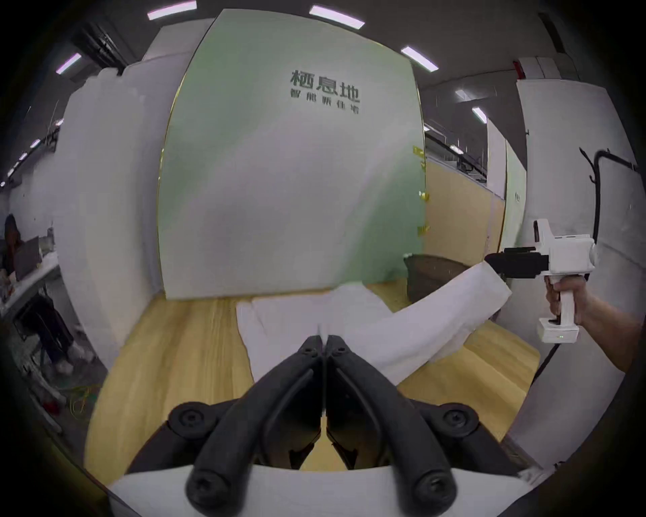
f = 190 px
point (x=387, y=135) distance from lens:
72.8 cm.
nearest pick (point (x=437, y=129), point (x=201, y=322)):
Point (x=201, y=322).
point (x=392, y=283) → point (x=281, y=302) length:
51.6 cm.
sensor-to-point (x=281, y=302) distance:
60.1 cm.
